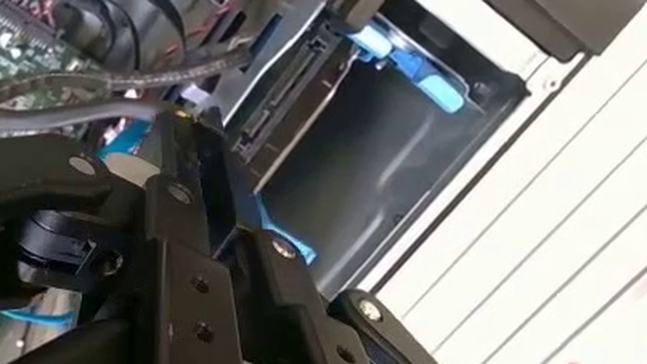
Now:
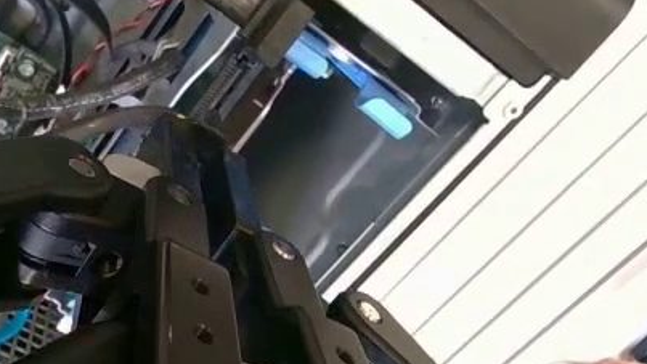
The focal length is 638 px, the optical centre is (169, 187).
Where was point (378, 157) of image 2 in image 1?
[428, 139]
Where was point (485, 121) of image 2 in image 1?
[528, 93]
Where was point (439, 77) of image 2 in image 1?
[487, 54]
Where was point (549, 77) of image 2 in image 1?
[583, 54]
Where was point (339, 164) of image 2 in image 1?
[390, 150]
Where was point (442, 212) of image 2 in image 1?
[472, 218]
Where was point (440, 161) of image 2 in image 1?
[488, 131]
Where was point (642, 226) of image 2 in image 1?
out of view
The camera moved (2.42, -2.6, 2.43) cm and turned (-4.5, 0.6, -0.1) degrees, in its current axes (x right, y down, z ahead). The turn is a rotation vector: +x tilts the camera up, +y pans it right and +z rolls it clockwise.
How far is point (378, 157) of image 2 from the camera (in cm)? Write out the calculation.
In image 1: (428, 139)
Lens distortion: small
Without the rotation = (428, 139) rotated by (4.5, -0.6, 0.1) degrees = (423, 89)
Parallax in y = 89 - 157 = -68 px
Pixels from centre = 89 - 187 = -98 px
Depth = (focal length · move down - pixels from centre · move ahead) / parallax = (638 · (-2.6) - (-98) · 2.43) / (-68) = (-1658.8 - (-238.14)) / (-68) = -1420.66 / (-68) = 20.9 cm
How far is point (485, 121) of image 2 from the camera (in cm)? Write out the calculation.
In image 1: (528, 93)
Lens distortion: small
Without the rotation = (528, 93) rotated by (4.5, -0.6, 0.1) degrees = (525, 42)
Parallax in y = 42 - 121 = -79 px
Pixels from centre = 42 - 187 = -145 px
Depth = (focal length · move down - pixels from centre · move ahead) / parallax = (638 · (-2.6) - (-145) · 2.43) / (-79) = (-1658.8 - (-352.35)) / (-79) = -1306.45 / (-79) = 16.5 cm
